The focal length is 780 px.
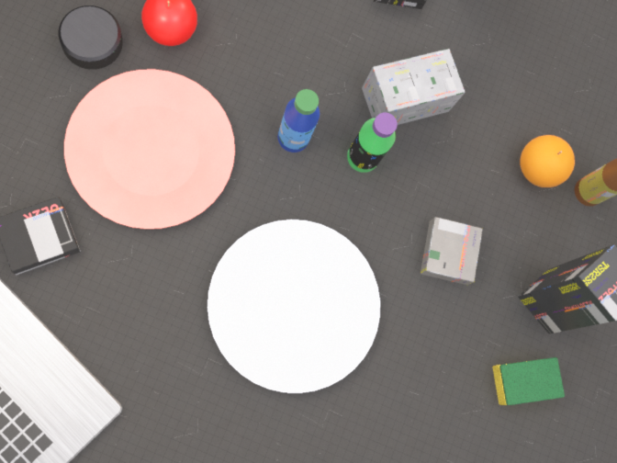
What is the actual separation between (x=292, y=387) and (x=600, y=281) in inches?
16.47

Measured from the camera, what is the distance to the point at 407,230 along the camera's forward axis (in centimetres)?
112.8

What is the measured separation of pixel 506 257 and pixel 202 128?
0.481 meters

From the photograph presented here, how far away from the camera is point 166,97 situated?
1.111 meters

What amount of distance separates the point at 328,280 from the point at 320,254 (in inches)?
1.53

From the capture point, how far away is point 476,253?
110.4cm

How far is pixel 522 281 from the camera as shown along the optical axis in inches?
44.73

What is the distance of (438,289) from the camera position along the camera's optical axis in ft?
3.659

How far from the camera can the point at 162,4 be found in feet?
3.524

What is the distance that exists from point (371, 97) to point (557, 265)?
0.363 m

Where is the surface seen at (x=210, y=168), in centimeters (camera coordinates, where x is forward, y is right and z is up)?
(109.5, -13.8, 8.9)

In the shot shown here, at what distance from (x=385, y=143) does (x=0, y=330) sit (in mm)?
557

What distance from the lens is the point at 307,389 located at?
1.043 meters

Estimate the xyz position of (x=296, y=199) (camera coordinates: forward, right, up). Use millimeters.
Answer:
(1114, -18, 45)

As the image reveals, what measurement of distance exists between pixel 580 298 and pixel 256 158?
0.481 meters

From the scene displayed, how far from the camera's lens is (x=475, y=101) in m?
1.188

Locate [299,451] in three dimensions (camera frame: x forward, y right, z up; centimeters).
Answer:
(104.0, -1.2, -29.4)

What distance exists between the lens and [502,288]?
1.129 m
